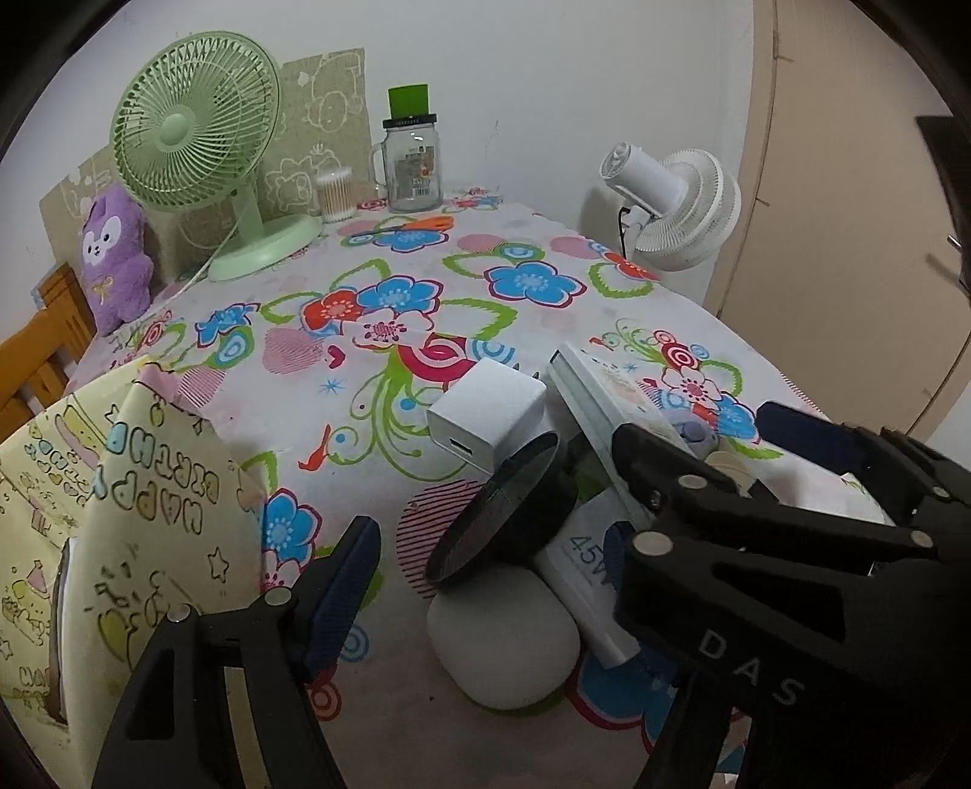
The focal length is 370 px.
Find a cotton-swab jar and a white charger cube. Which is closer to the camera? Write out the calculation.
Cotton-swab jar: at (335, 193), depth ≈ 42.0 cm
White charger cube: at (486, 412), depth ≈ 16.6 cm
Depths: 16.6 < 42.0
Closer: white charger cube
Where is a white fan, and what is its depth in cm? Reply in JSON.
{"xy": [680, 199], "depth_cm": 54.2}
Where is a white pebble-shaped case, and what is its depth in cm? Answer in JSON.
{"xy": [504, 644], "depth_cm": 10.8}
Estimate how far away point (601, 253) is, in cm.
34.2
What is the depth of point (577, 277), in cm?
30.1
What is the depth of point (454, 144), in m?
0.506
